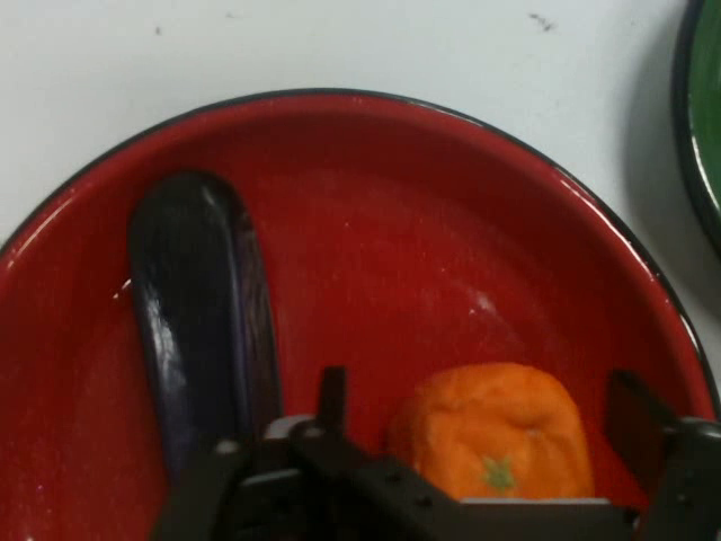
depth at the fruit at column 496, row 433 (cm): 20.4
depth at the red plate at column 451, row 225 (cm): 24.1
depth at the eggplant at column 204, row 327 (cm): 22.0
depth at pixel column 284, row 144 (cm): 23.4
